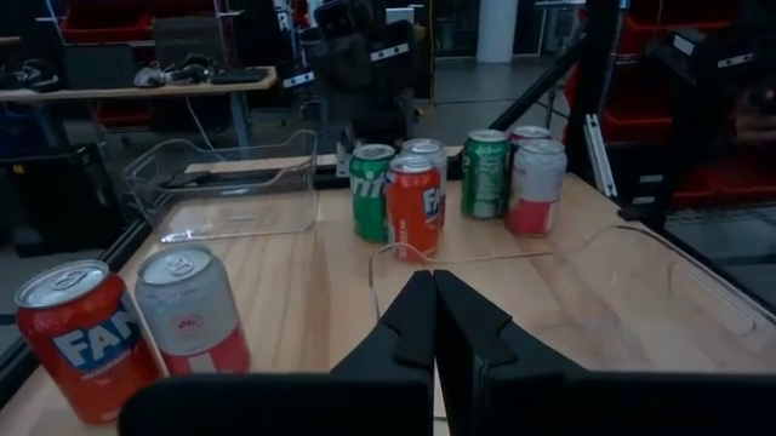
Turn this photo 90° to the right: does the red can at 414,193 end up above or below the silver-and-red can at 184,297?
below
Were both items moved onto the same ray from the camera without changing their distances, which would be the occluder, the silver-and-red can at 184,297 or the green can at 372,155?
the silver-and-red can
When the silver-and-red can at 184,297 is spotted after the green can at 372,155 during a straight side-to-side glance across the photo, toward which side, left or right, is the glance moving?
left
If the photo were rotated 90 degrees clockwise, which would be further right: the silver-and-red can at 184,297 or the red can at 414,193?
the red can
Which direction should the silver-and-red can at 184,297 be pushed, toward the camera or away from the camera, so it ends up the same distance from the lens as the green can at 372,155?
away from the camera
